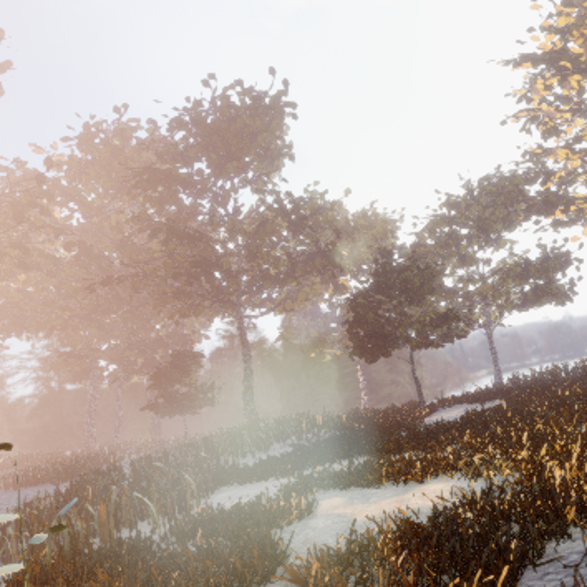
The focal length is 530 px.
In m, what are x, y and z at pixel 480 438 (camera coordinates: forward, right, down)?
(13.67, 4.96, 3.79)

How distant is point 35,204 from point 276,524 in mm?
38848

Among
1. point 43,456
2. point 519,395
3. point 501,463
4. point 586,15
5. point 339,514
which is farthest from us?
point 43,456

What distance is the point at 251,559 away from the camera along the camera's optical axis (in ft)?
24.6

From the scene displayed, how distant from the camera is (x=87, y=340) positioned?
5993 cm

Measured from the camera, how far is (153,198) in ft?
143

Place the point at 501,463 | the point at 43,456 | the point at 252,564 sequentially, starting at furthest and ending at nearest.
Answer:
the point at 43,456 > the point at 501,463 > the point at 252,564

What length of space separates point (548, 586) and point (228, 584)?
3.80 meters

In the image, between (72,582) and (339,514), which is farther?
(339,514)

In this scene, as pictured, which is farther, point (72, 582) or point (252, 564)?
point (72, 582)

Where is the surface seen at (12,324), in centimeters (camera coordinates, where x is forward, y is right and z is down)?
(5310, -2645, 280)

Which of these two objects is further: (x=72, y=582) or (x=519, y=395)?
(x=519, y=395)

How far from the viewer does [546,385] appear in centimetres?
2633

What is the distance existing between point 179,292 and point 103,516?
2682cm

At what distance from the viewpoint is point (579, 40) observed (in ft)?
136

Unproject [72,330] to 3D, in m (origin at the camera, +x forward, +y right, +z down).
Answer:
(56.56, -22.34, 3.70)

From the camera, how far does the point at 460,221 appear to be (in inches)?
1757

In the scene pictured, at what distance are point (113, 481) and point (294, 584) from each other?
51.8 feet

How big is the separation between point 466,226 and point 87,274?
1348 inches

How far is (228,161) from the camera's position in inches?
1600

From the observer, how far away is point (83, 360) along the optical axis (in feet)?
185

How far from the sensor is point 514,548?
5902 mm

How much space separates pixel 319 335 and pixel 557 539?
47.3 m
